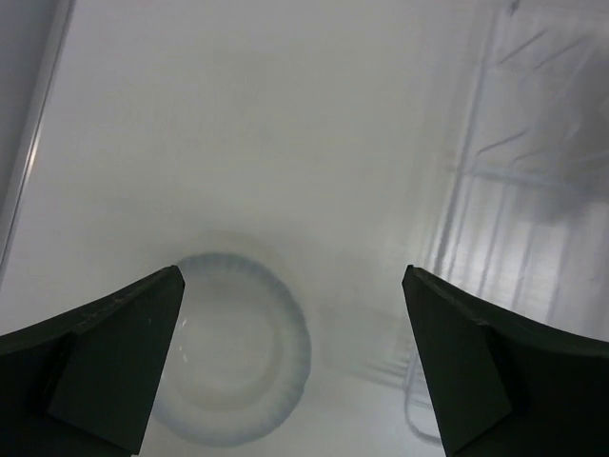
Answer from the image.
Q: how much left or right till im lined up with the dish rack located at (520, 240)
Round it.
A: right: 21 centimetres
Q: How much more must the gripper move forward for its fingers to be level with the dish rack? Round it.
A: 13 centimetres
